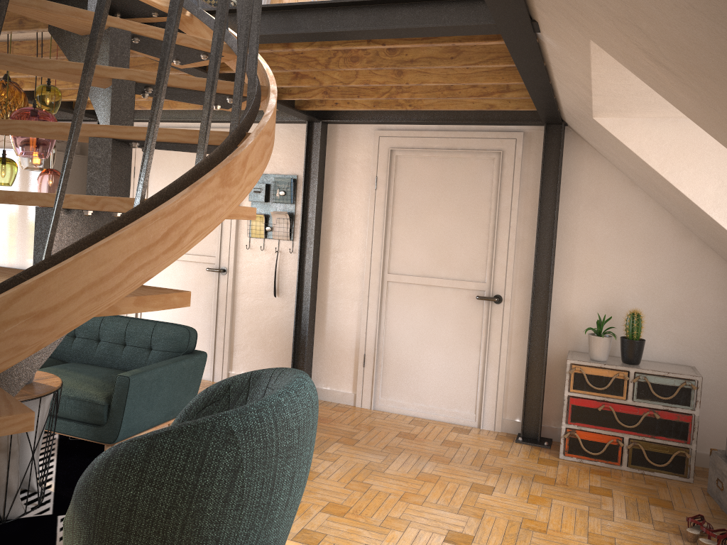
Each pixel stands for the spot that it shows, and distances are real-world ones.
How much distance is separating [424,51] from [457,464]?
2604 millimetres

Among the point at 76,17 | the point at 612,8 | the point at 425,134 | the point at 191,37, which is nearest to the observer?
the point at 612,8

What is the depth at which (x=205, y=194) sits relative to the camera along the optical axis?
5.25 ft

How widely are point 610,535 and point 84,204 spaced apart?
305 centimetres

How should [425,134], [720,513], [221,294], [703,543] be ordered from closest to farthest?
[703,543] < [720,513] < [425,134] < [221,294]

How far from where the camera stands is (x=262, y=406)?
204 centimetres

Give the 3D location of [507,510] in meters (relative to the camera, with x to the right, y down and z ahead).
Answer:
(0.80, 1.47, 3.49)

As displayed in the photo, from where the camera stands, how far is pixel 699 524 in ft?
10.6

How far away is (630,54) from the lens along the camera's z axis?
1860mm

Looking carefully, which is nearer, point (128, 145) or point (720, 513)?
point (128, 145)

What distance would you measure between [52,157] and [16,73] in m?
1.35

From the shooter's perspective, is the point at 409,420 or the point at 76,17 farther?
the point at 409,420

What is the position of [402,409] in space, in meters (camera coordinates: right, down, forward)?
(0.31, 1.34, 5.12)

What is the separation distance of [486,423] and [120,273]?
401cm

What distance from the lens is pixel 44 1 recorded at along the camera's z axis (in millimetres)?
2214

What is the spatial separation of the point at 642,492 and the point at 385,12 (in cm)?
321

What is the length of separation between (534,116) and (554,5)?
8.86 feet

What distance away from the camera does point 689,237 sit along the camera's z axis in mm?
4393

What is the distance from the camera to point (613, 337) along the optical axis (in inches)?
180

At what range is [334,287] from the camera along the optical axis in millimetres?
5335

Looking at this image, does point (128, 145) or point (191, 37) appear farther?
point (191, 37)

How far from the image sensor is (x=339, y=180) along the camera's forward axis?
5.31 meters

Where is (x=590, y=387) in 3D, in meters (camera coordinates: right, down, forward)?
(1.54, 0.97, 4.27)
